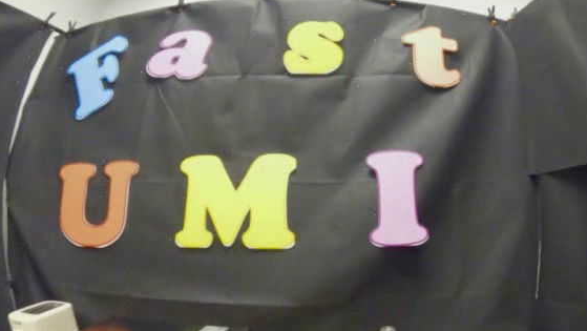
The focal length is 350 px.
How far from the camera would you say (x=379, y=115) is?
1025 millimetres

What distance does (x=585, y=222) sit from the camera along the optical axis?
640mm

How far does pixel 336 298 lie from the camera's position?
863 mm

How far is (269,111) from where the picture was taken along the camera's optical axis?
1.05 meters

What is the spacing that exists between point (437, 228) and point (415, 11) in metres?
0.98

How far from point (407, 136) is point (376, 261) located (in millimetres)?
441

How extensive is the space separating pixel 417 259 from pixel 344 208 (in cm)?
26.8

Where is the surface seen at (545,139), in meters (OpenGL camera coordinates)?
(0.777, 0.139, -0.860)

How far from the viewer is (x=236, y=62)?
111.3cm

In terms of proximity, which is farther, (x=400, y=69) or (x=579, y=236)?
(x=400, y=69)

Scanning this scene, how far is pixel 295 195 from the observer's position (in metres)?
0.97

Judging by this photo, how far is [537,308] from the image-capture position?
753 millimetres

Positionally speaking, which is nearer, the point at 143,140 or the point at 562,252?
the point at 562,252

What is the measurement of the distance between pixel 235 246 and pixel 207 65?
27.32 inches

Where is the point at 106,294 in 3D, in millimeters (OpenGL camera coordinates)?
(-588, -394, -845)

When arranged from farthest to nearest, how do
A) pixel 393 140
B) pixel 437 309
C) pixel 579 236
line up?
1. pixel 393 140
2. pixel 437 309
3. pixel 579 236

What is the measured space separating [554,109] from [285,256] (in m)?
0.97

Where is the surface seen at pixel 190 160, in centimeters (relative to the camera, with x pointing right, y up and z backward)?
(-31.3, 2.8, -100.2)

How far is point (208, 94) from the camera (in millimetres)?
1075

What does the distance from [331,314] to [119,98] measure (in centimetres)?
105.6

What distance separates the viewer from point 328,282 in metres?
0.88

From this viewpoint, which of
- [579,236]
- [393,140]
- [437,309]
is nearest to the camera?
[579,236]
